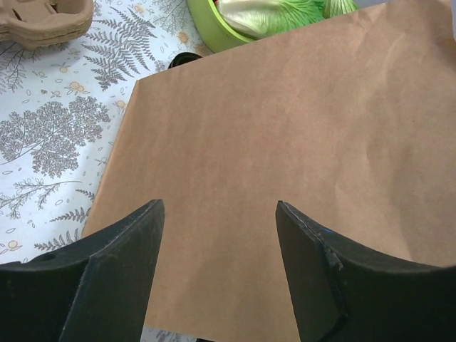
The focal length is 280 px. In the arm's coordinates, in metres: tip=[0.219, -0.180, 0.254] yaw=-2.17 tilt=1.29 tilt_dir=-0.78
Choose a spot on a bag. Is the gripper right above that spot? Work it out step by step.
Bag: pixel (285, 142)
Going straight down, the gripper lands at: (170, 226)
Offset right in the image ≈ 0.044 m
Offset up in the image ≈ 0.047 m
Image right, in the arm's axes = (cos(yaw), sin(yaw)) = (cos(-2.17), sin(-2.17)) = (-0.564, -0.826)
Image up, in the arm's axes = (-sin(yaw), cos(yaw)) = (0.826, -0.564)
Move = offset right × image right + offset up × image up = 0.044 × (-0.564, -0.826) + 0.047 × (0.826, -0.564) = (0.014, -0.063) m
New position = tip + move = (0.219, -0.180) + (0.014, -0.063) = (0.233, -0.243) m
Distance to move = √(0.014² + (-0.063)²) = 0.065 m
Lined up (within 0.02 m)? 0.065 ≥ 0.02, so no
